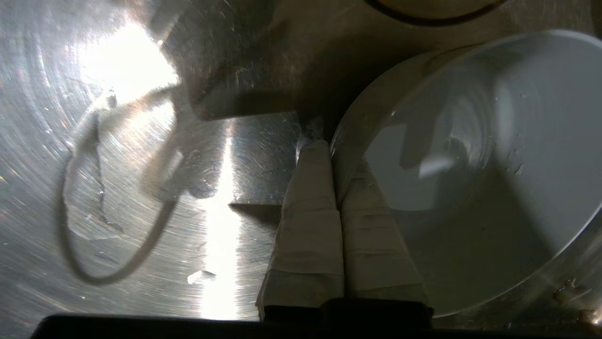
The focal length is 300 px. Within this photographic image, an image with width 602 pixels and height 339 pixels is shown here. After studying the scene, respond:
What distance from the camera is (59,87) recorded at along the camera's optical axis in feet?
0.391

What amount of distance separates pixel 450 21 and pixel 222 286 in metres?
0.180

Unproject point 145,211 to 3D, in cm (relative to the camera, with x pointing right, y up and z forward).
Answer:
(-7.7, -2.0, 14.8)

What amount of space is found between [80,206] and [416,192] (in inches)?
6.88

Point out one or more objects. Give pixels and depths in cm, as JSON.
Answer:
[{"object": "bowl", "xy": [494, 155], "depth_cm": 17.2}]

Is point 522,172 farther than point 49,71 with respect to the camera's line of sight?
Yes

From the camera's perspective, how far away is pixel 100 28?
11.4 cm

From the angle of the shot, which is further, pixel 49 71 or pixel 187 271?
pixel 187 271

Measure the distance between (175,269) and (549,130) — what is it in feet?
0.678

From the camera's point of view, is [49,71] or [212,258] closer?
[49,71]

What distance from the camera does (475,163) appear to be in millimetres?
175

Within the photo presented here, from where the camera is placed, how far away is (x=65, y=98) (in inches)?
4.77

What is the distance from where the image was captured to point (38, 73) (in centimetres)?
11.6

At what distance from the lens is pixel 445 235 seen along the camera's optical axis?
0.182m

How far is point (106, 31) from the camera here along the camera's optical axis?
0.114 meters

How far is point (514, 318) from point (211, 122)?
0.267m

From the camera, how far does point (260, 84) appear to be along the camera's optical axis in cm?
13.4

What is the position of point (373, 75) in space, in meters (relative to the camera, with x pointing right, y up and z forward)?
(0.033, 0.044, 0.141)
